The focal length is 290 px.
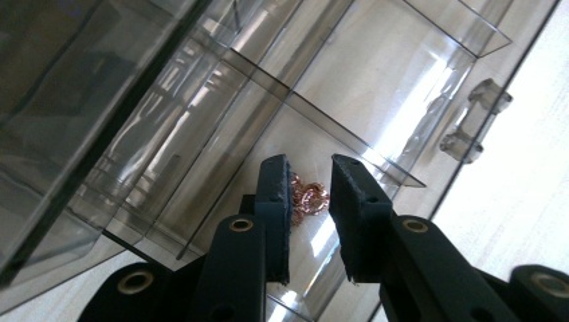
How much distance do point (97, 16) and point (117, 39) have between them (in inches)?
0.51

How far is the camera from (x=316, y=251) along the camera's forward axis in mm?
126

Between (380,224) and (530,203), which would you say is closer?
(380,224)

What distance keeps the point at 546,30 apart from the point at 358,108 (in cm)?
10.5

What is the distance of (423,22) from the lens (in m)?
0.137

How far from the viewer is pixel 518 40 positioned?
0.141 meters

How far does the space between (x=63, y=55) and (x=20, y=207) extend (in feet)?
0.216

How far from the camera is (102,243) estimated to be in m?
0.118

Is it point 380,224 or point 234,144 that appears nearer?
point 380,224

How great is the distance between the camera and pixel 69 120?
4.85 inches

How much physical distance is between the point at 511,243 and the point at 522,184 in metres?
0.029

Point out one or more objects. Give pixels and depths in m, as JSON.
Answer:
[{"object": "small coppery trinket", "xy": [309, 197], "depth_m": 0.103}]

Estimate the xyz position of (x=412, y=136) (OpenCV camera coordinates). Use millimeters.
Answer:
(59, -12, 133)

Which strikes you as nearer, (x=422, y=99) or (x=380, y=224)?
(x=380, y=224)

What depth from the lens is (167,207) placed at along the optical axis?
0.397 feet

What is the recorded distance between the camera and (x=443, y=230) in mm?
133

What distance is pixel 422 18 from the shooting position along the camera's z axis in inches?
5.38

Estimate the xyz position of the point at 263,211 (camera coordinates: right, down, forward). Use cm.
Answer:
(-0.5, 1.3, 7.5)
